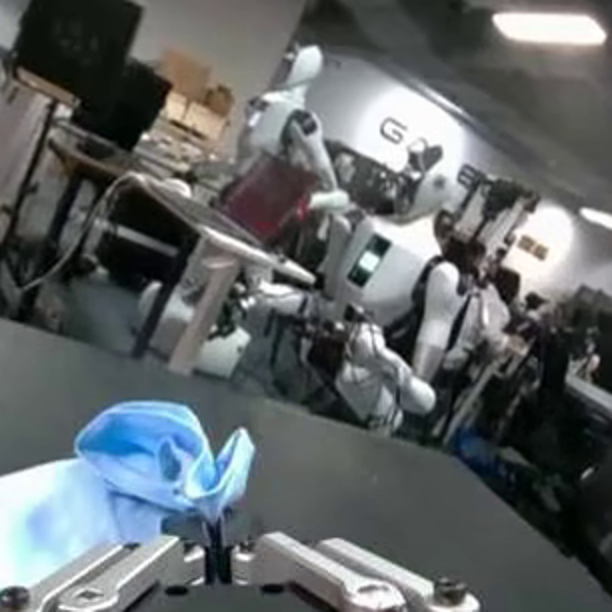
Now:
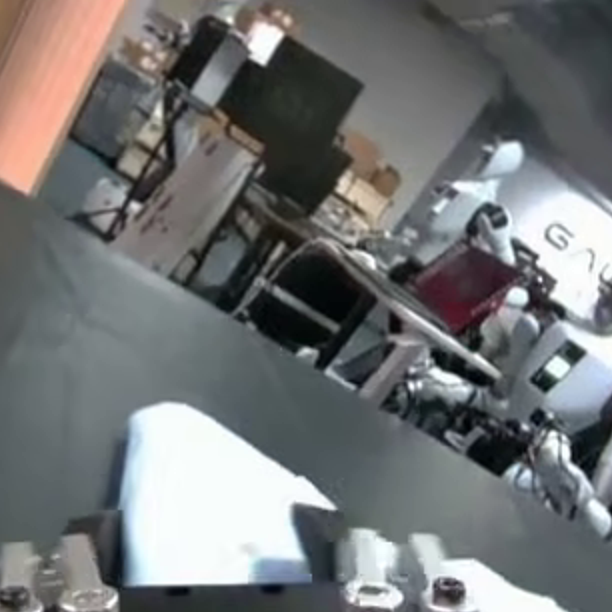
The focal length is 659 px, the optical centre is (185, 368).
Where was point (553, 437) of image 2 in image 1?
[365, 329]
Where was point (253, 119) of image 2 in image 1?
[38, 58]
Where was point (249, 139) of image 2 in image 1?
[39, 80]
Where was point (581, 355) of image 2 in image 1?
[386, 246]
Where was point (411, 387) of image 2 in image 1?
[244, 304]
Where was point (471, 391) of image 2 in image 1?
[302, 298]
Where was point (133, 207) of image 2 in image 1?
out of view
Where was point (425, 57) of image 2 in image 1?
out of view
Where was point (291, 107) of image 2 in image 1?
[73, 39]
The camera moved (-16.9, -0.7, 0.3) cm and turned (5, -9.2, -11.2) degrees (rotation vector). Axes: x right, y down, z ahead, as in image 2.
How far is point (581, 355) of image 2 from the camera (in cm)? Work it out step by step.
Match in image 1: (386, 246)
Lens distortion: small
Corrected for the turn = (386, 246) rotated by (-5, 9.2, 11.2) degrees = (521, 352)
Disparity in x = 521 - 581 = -60 px
Pixels from centre = 521 - 185 = 336 px
Depth = (focal length × move right - pixels from centre × move ahead) / disparity = (659 × (-16.9) - 336 × 0.3) / (-60) = (-11137.1 - 100.8) / (-60) = -11237.9 / (-60) = 187.3 cm
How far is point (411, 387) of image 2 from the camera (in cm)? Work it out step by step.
Match in image 1: (244, 304)
Lens distortion: small
Corrected for the turn = (244, 304) rotated by (-5, 9.2, 11.2) degrees = (358, 384)
Disparity in x = 358 - 411 = -53 px
Pixels from centre = 358 - 185 = 173 px
Depth = (focal length × move right - pixels from centre × move ahead) / disparity = (659 × (-16.9) - 173 × 0.3) / (-53) = (-11137.1 - 51.9) / (-53) = -11189 / (-53) = 211.1 cm
